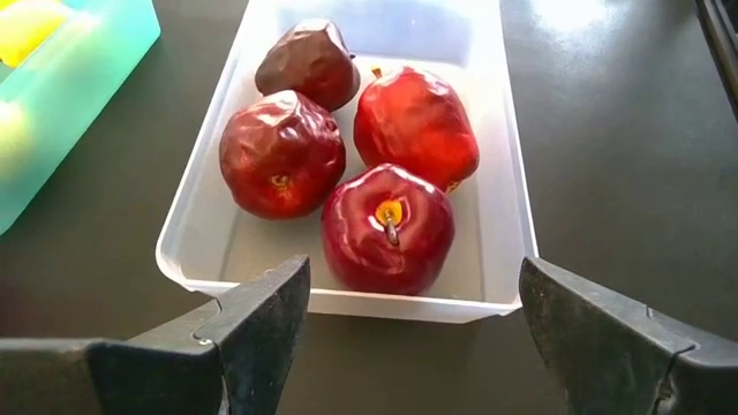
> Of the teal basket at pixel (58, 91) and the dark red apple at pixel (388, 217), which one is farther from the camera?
The teal basket.
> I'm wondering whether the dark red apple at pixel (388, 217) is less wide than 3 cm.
No.
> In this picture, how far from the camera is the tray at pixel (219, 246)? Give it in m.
0.240 m.
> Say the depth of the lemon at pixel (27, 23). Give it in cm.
27.5 cm.
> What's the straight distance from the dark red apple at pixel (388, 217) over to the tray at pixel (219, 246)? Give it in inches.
4.9 in.
